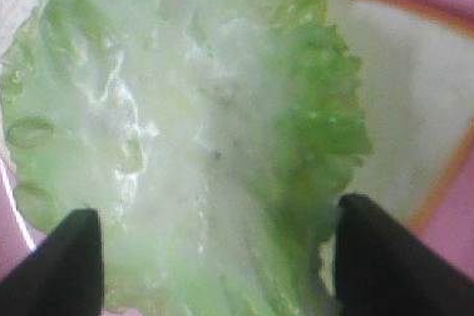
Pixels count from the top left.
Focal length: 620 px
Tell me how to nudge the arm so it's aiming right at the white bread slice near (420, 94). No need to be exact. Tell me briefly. 5 cm to the right and 2 cm up.
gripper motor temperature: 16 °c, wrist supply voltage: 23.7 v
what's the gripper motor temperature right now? the gripper motor is at 16 °c.
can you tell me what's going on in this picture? a pale green, lettuce-like leaf with ruffled edges fills most of the view, and it looks shiny in places. behind it on the right is a flat whitish piece with an orange-brown border, and there's pink around the edges. two dark gripper fingers poke in from the bottom corners.
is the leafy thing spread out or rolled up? spread out
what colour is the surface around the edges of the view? it's a pink surface.
